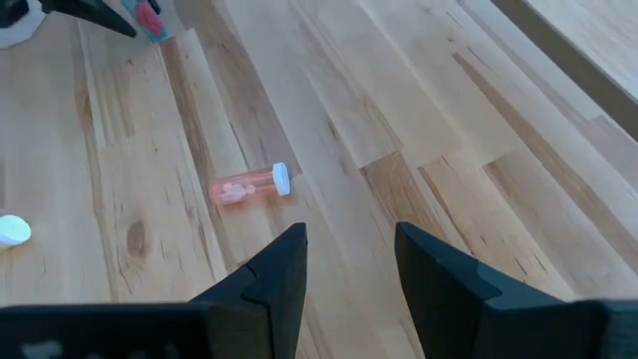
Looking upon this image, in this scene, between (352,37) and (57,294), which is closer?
(57,294)

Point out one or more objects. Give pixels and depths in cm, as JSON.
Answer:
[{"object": "pink bottle", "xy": [250, 186], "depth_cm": 27.8}]

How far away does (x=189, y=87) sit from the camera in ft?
1.105

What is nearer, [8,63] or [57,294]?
[57,294]

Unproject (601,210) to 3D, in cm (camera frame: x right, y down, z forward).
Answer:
(21.0, 2.4, 24.3)

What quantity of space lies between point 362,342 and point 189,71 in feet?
1.022

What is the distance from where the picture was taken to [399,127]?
29.2 centimetres

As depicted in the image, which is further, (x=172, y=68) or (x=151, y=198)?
(x=172, y=68)

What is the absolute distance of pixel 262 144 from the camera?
300 millimetres

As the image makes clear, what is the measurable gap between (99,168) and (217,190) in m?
0.134

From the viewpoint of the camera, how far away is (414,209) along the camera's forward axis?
0.852 ft

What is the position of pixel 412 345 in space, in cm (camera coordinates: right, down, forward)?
(6.0, 11.4, 22.1)

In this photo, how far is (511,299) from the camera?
5.8cm

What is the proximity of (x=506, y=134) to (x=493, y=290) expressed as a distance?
0.840 feet

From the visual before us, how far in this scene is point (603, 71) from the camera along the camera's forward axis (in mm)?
120

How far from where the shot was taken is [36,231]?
28.9cm

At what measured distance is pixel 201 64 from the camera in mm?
348

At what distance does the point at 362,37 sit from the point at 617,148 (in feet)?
0.812
